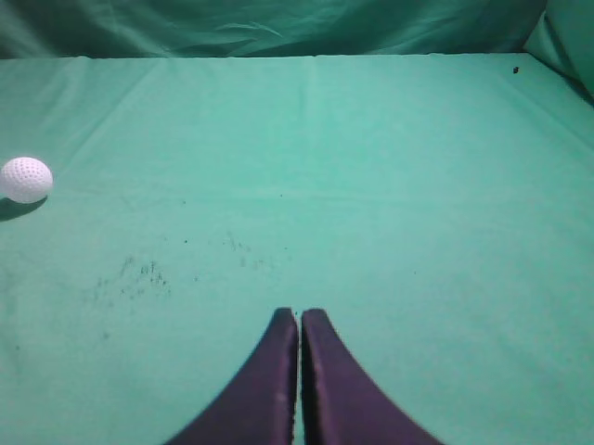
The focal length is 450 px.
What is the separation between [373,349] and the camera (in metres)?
0.266

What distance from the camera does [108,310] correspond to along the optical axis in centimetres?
29.9

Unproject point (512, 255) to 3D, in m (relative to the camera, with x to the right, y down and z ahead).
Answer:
(0.151, 0.035, 0.324)

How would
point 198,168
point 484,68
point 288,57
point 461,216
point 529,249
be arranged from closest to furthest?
point 529,249 → point 461,216 → point 198,168 → point 484,68 → point 288,57

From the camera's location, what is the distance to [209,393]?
9.76 inches

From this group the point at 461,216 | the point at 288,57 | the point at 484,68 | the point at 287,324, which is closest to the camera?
the point at 287,324

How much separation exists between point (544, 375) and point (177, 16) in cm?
64.6

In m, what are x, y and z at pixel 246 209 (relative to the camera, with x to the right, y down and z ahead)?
(-0.044, 0.002, 0.379)

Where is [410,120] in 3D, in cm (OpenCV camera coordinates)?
(12.1, -9.3, 49.4)

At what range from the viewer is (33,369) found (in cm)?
26.6

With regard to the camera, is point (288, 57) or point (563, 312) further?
point (288, 57)

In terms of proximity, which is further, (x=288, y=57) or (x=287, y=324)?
(x=288, y=57)

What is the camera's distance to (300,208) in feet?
1.238

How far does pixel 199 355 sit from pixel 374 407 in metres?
0.214

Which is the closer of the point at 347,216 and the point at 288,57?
the point at 347,216

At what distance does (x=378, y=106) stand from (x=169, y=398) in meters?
0.389

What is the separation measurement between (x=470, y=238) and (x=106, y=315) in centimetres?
25.9

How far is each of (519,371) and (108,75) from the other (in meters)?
0.608

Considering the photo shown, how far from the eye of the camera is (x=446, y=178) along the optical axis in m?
0.404

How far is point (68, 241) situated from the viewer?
14.08 inches

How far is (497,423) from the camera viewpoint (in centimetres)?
23.0

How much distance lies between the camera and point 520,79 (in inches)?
22.52

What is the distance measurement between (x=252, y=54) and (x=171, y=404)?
565 millimetres
